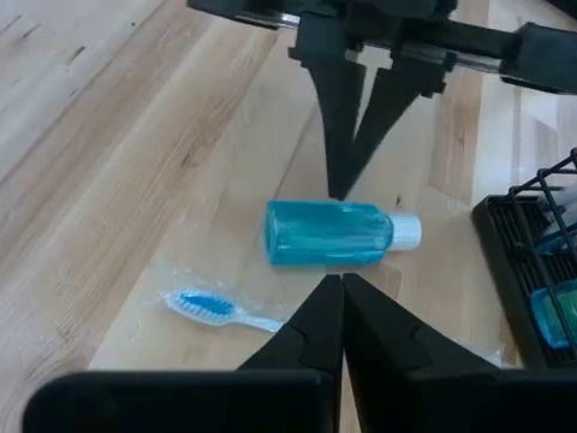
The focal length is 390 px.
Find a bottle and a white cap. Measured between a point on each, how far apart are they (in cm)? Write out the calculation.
Bottle: pixel (321, 232), depth: about 20.8 cm
White cap: pixel (406, 224), depth: about 23.2 cm
Gap in the image plane: about 5.2 cm
Depth gap = 23.2 - 20.8 = 2.4 cm
Distance = sqrt(gap in the image plane^2 + depth gap^2) = sqrt(5.2^2 + 2.4^2) = 5.7 cm
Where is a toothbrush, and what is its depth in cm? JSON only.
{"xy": [206, 307], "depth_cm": 17.4}
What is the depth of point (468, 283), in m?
0.25
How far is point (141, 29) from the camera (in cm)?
24.7
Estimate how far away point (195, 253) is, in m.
0.20
